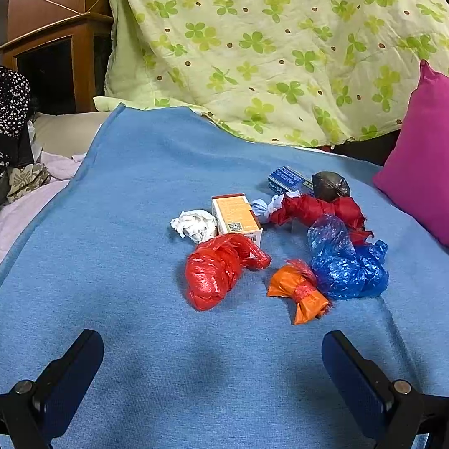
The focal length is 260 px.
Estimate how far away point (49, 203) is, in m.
0.387
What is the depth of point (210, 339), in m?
0.243
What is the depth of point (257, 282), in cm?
29.8
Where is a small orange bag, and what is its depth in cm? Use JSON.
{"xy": [300, 292], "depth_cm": 25.9}
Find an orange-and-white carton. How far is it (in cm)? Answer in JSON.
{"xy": [235, 219], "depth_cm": 31.0}
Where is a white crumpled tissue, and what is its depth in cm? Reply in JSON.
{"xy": [194, 225], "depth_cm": 31.8}
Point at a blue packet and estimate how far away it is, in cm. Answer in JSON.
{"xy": [287, 179], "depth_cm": 39.8}
